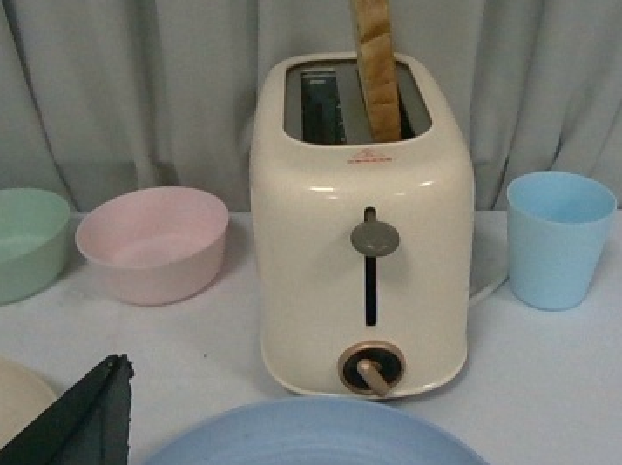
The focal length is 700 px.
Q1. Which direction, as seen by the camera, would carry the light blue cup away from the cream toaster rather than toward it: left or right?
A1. right

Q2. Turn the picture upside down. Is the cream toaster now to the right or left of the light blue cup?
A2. right

